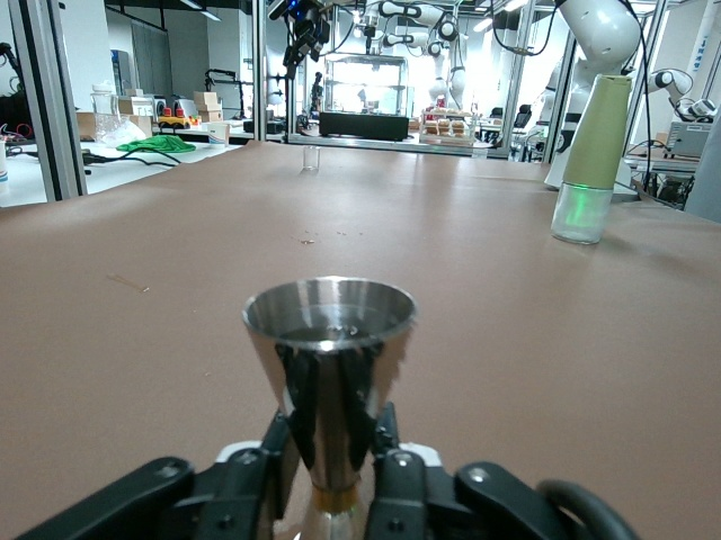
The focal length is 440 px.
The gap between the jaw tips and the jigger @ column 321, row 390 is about 6.6 centimetres.
